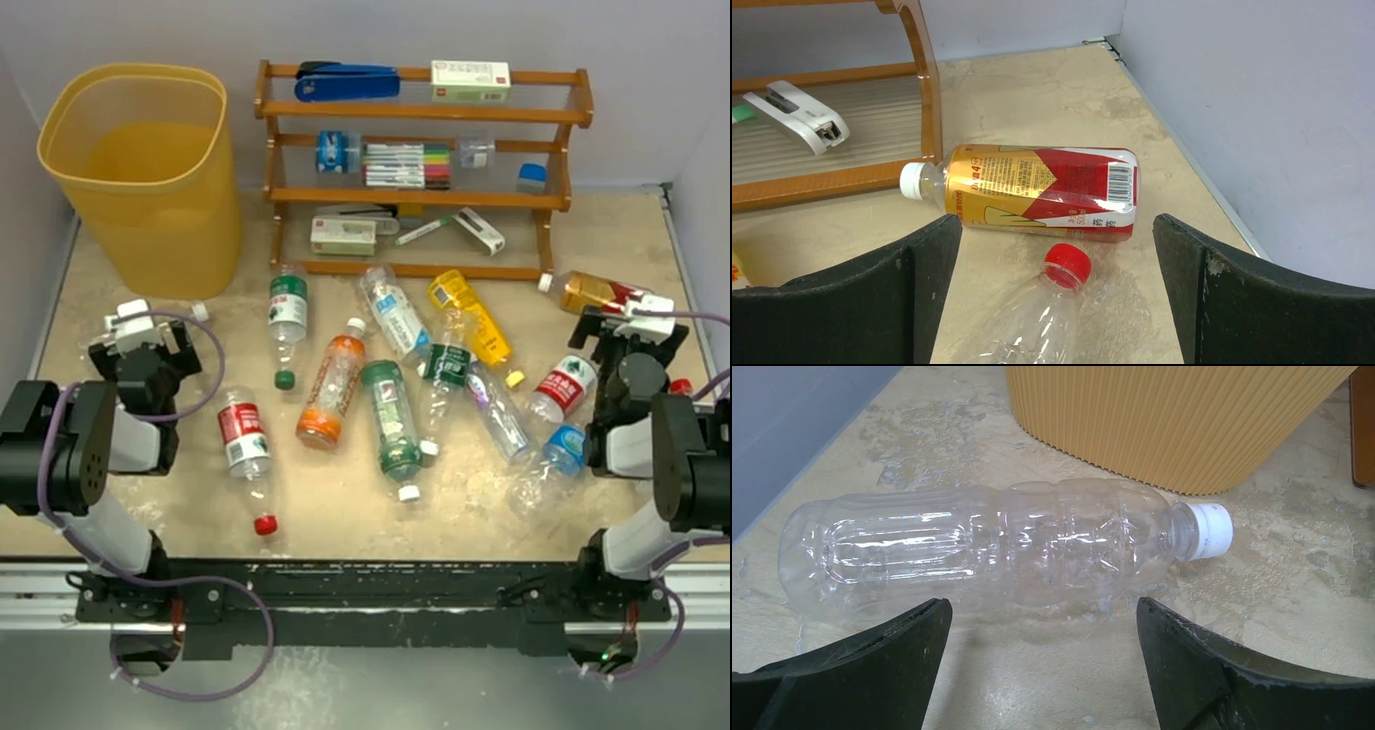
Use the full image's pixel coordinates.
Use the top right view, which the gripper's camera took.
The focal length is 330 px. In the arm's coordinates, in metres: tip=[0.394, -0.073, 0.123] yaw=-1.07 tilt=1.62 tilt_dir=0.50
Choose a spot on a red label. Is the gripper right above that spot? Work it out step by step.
Red label: at (1077, 178)
Going straight down, the gripper lands at: (1056, 300)
Offset right in the picture: about 0.015 m
Offset up in the picture: about 0.068 m
Picture right, in the arm's axes = (cos(yaw), sin(yaw)) = (cos(-1.07), sin(-1.07)) = (0.480, -0.877)
Picture up, in the arm's axes = (-sin(yaw), cos(yaw)) = (0.877, 0.480)
Move = offset right * picture right + offset up * picture up = 0.015 * (0.480, -0.877) + 0.068 * (0.877, 0.480) = (0.067, 0.019) m
Goal = tip + move = (0.394, -0.073) + (0.067, 0.019) = (0.461, -0.054) m
Distance to move = sqrt(0.067^2 + 0.019^2) = 0.070 m
Lined up (within 0.02 m)? 0.070 >= 0.02, so no
